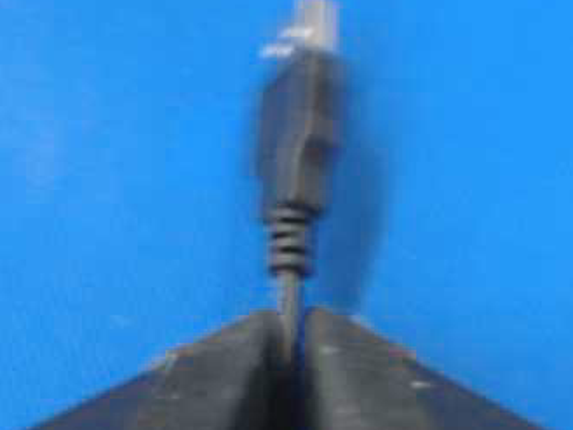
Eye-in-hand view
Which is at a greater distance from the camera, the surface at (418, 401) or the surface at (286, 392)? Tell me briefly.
the surface at (286, 392)

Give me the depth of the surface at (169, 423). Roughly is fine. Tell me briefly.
Maybe 0.11 m.

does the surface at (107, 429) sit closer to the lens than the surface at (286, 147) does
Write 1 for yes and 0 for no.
1

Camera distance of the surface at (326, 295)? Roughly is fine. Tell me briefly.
0.16 m or so.

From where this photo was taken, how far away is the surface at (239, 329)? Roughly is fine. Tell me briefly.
Roughly 0.14 m from the viewpoint.

